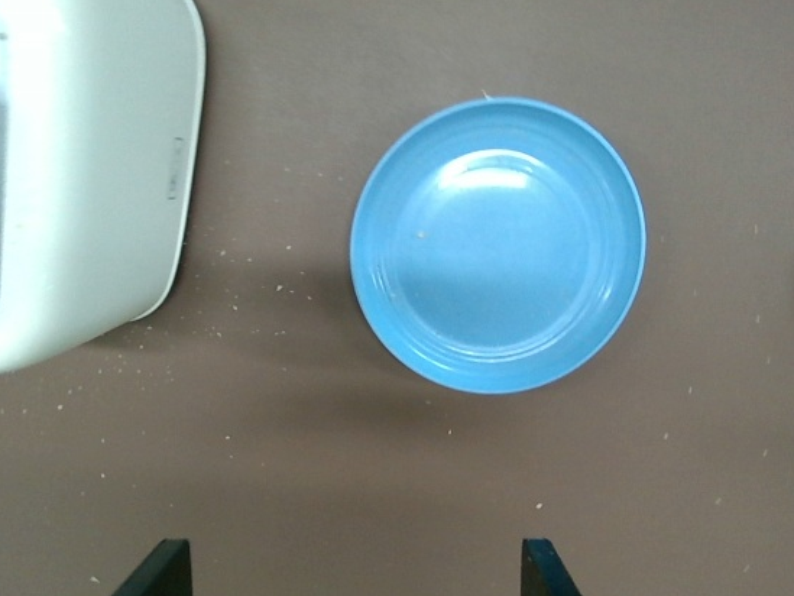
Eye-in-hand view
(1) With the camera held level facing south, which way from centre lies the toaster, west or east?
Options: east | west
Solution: east
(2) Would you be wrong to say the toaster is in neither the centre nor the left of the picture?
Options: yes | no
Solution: yes
